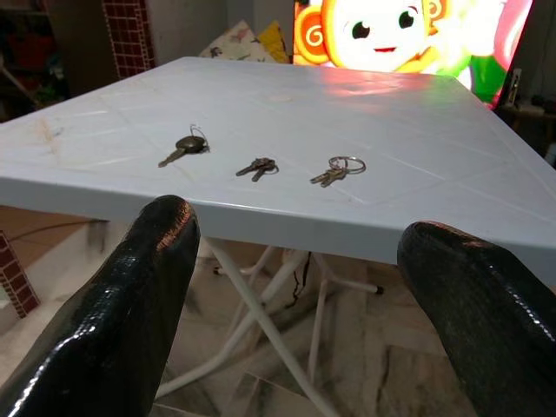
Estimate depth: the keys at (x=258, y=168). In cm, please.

40.5 cm.

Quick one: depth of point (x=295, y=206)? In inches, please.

13.3 in.

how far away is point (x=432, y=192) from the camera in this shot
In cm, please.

36.4 cm.

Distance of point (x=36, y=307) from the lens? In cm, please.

114.0 cm.

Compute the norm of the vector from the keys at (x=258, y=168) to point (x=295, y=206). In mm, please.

89 mm.

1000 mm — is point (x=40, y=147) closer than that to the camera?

Yep.

